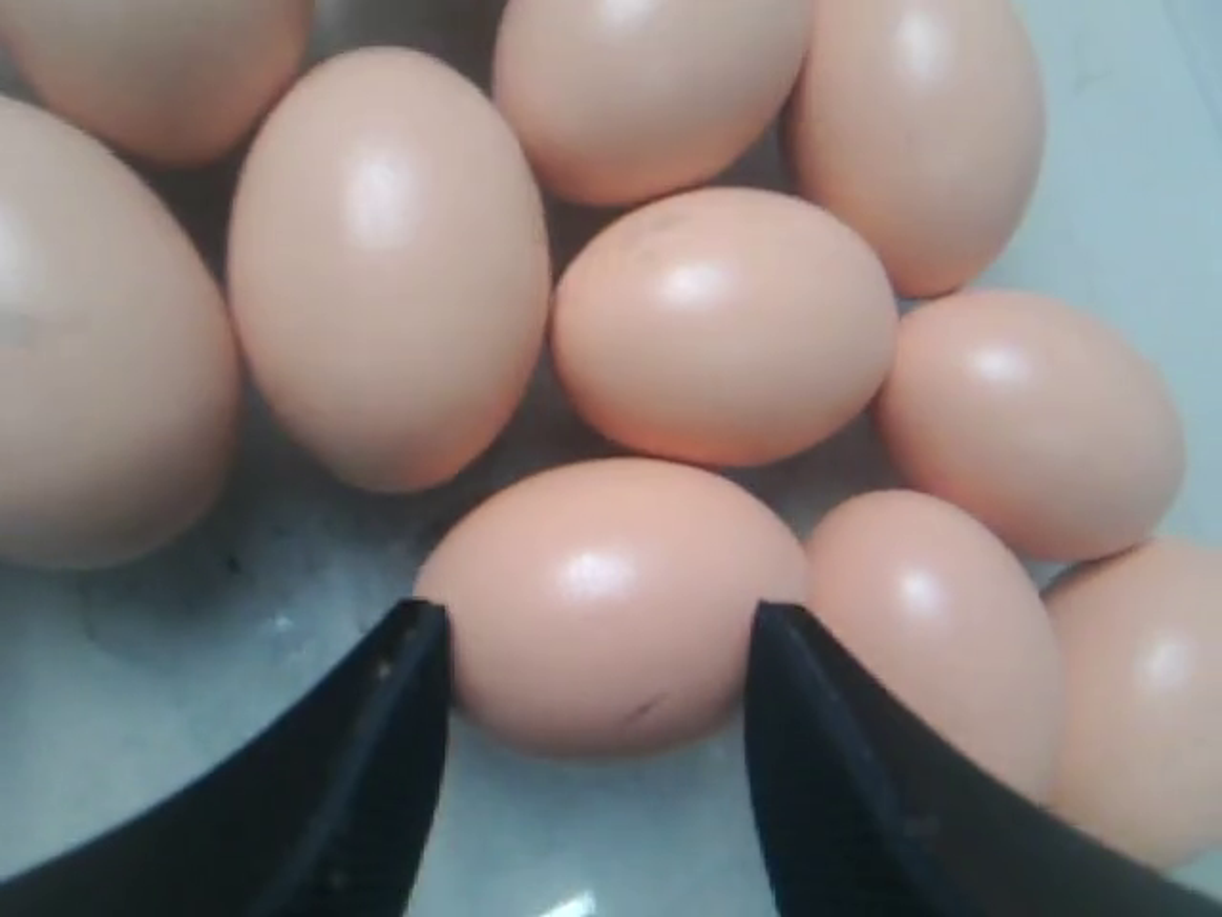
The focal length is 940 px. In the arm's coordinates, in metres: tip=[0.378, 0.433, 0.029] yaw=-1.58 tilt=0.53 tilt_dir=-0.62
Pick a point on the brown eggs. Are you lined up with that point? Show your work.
Brown eggs: pixel (611, 600)
Spot straight below the gripper: (604, 668)
Error right in the picture ≈ -0.002 m
Error up in the picture ≈ 0.009 m
Picture right, in the arm's axes = (cos(yaw), sin(yaw)) = (cos(-1.58), sin(-1.58)) = (-0.009, -1.000)
Picture up, in the arm's axes = (-sin(yaw), cos(yaw)) = (1.000, -0.009)
Move = error right × picture right + error up × picture up = -0.002 × (-0.009, -1.000) + 0.009 × (1.000, -0.009) = (0.009, 0.002) m
New position = tip + move = (0.378, 0.433) + (0.009, 0.002) = (0.387, 0.435) m
Distance to move = √(0.009² + 0.002²) = 0.009 m
Lined up (within 0.02 m)? 0.009 < 0.02, so yes
